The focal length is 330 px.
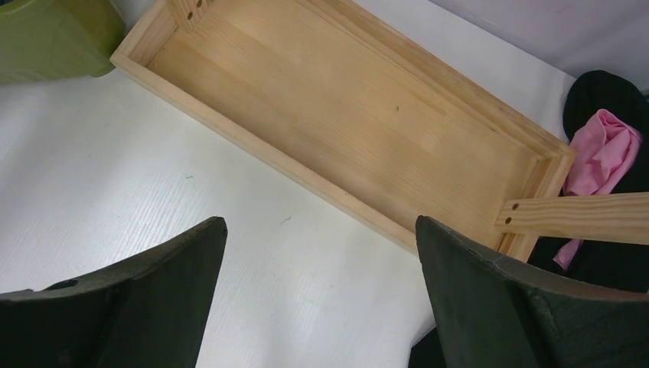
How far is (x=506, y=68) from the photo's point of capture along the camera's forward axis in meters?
0.511

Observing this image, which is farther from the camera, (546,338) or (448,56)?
(448,56)

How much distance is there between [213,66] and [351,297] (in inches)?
14.07

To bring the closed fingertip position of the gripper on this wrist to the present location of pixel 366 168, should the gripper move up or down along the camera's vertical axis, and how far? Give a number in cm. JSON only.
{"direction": "up", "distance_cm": 4.0}

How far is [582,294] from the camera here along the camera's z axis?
62mm

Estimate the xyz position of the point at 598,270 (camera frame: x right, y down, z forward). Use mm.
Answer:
(359, 111, 427)

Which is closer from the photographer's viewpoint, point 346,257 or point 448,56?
point 346,257

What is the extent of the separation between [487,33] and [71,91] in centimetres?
59.5

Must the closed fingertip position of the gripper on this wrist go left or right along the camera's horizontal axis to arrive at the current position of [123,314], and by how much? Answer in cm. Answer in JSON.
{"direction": "left", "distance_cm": 4.3}

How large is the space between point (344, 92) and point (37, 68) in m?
0.358

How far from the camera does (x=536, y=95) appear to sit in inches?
20.23

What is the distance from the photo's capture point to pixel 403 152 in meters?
0.465

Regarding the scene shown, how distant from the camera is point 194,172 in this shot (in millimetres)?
427

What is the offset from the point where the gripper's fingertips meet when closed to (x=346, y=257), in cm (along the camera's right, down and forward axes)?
(3.3, 7.9, 29.3)

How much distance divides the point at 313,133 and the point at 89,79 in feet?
0.967

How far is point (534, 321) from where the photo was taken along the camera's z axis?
66 mm

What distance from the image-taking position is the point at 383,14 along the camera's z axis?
489 millimetres

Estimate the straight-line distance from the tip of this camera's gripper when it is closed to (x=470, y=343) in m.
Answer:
0.076

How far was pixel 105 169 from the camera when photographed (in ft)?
1.350

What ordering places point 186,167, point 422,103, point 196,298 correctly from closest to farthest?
point 196,298 < point 186,167 < point 422,103

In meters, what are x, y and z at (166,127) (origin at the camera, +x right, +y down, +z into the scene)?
(-0.203, -0.075, 0.427)

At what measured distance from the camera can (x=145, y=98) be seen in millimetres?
427

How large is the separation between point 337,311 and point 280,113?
273 millimetres

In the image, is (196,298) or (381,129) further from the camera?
(381,129)

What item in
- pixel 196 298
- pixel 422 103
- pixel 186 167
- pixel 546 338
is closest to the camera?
pixel 546 338

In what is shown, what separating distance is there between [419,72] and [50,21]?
16.38 inches

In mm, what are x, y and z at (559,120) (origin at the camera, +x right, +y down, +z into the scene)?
(372, -101, 514)
